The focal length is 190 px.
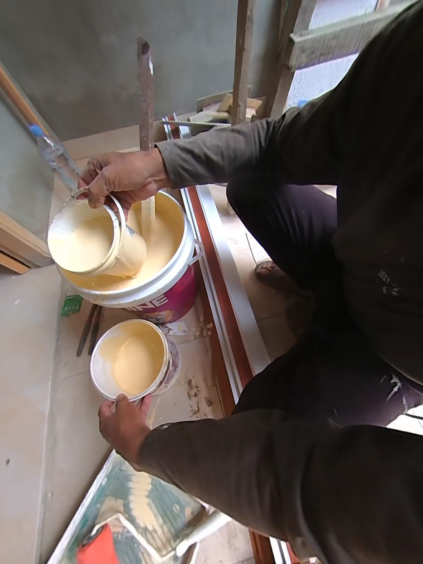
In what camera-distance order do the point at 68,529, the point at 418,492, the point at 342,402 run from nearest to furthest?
the point at 418,492
the point at 342,402
the point at 68,529

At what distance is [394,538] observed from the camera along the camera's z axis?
114mm

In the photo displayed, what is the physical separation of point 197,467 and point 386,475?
0.578 feet

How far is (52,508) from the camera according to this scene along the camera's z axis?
0.472 meters

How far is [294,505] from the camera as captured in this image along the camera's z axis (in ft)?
0.509

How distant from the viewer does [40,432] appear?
0.547 metres

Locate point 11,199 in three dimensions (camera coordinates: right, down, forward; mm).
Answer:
(-671, -279, 638)

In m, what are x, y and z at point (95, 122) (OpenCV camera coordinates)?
(-0.576, -0.790, 0.943)

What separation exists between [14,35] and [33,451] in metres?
1.343

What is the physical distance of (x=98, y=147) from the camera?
107.3 centimetres

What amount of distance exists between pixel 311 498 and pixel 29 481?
75.3 cm

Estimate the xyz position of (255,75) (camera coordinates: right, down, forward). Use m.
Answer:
(0.238, -1.113, 1.023)

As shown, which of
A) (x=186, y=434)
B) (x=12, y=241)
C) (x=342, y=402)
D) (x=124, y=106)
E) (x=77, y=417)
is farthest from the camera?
(x=124, y=106)

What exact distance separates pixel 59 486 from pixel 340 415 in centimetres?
70.3

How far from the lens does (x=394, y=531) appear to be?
0.373 feet

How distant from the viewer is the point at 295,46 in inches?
17.42

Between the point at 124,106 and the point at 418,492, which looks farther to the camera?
the point at 124,106

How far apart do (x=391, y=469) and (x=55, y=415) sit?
0.777 m

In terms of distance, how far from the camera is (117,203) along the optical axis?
305mm

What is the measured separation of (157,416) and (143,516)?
0.623ft

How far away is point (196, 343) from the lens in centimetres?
61.9

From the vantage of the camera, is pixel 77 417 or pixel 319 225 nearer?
pixel 319 225

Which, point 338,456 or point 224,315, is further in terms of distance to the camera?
point 224,315
